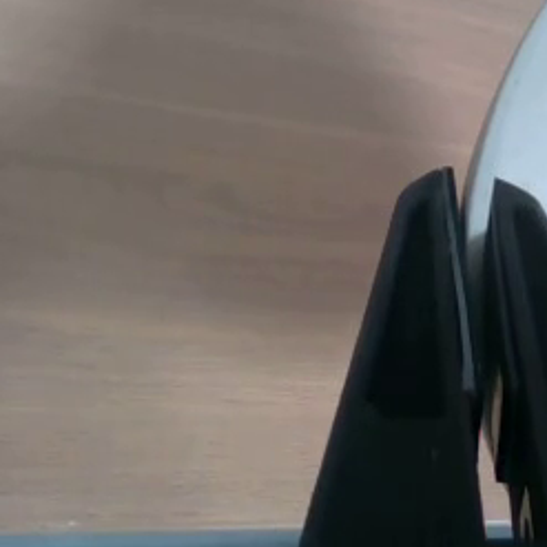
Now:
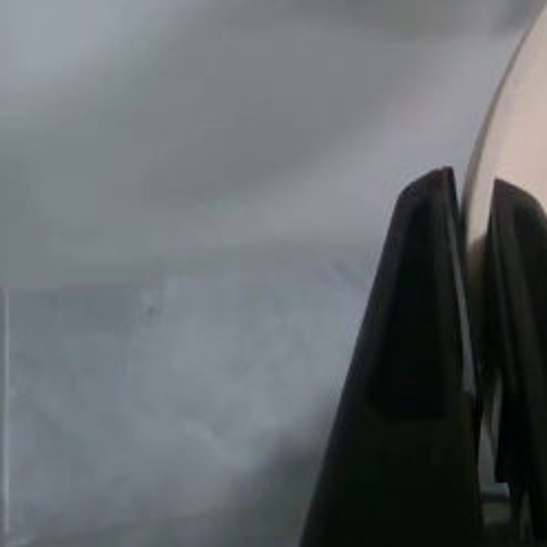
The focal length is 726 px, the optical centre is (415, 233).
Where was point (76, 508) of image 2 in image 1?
out of view
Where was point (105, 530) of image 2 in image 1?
out of view
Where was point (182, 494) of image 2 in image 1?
out of view
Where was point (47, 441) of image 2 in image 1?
out of view
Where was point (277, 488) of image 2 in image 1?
out of view
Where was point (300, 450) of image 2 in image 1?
out of view
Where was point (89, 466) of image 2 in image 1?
out of view
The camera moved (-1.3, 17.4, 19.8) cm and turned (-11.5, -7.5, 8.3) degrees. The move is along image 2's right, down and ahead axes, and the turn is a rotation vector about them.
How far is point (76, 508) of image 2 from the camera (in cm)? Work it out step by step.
In image 1: out of view, so can't triangulate
Estimated depth ≈ 64.3 cm
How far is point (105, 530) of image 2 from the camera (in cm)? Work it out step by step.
In image 1: out of view, so can't triangulate
Estimated depth ≈ 64.3 cm
